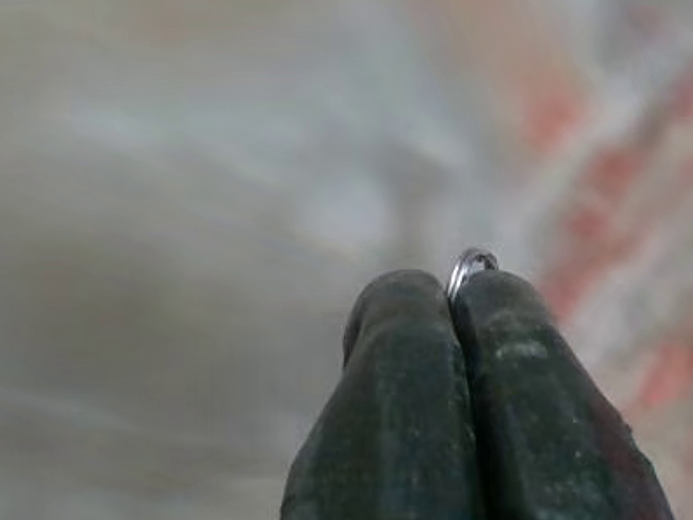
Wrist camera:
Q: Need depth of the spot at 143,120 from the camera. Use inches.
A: about 4.5 inches
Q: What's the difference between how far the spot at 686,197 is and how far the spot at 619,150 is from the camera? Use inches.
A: about 1.1 inches
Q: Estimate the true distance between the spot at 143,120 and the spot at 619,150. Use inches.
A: about 5.0 inches
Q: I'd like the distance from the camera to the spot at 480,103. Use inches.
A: about 6.0 inches
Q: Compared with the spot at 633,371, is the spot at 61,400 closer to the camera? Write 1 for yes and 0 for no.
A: 1
